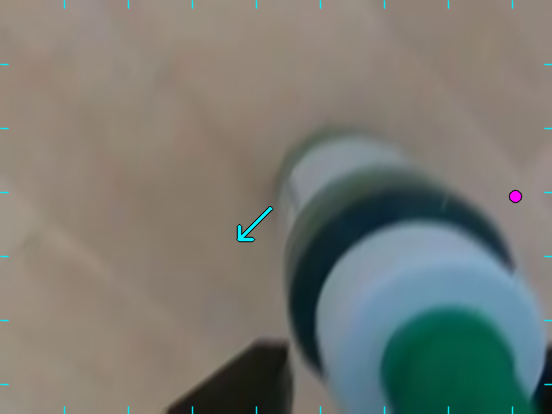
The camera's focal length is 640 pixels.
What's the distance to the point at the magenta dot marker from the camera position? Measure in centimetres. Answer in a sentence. From where the picture was taken, the point at the magenta dot marker is about 17.0 centimeters away.
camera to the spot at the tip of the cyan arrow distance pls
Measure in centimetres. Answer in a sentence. The spot at the tip of the cyan arrow has a depth from the camera of 17.0 centimeters.
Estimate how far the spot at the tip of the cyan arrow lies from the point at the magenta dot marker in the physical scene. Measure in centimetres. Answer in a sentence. Measured in 3D, the distance from the point at the magenta dot marker to the spot at the tip of the cyan arrow is 7.5 centimeters.
